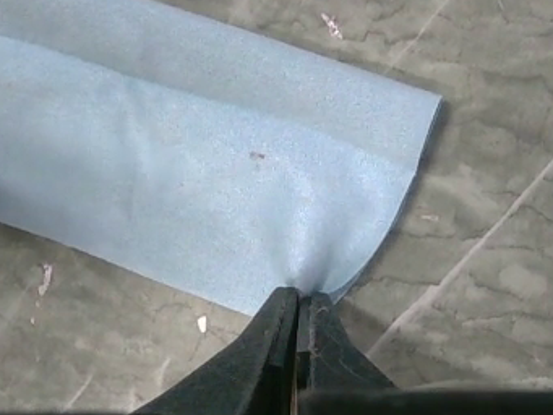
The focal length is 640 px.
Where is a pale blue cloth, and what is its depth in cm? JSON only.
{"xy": [226, 162], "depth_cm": 15.1}
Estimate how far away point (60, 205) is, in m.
0.17
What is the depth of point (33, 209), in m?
0.17
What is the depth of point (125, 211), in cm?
16.2
